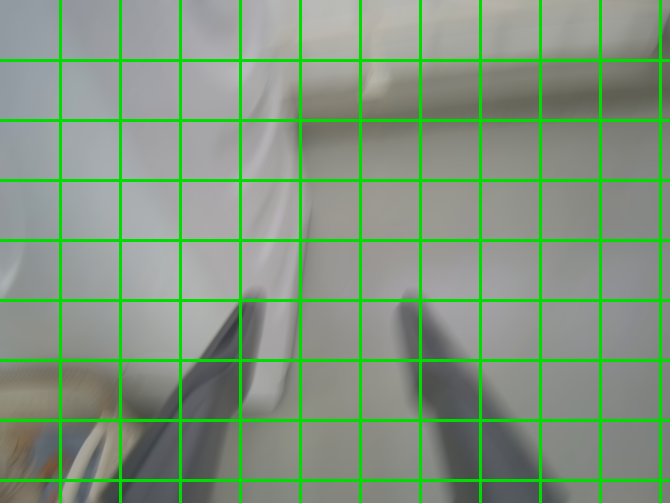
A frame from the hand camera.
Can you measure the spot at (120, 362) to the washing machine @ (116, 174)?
23.6 cm.
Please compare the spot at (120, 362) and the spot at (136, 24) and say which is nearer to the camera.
The spot at (136, 24).
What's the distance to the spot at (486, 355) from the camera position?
45.1 cm.
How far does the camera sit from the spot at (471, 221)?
65.9 cm.
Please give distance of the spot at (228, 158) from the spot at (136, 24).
13.1 cm.
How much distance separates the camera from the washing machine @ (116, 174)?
19.6 cm.
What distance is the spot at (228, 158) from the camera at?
31.6 cm.
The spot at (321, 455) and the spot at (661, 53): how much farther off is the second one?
62.7 cm.
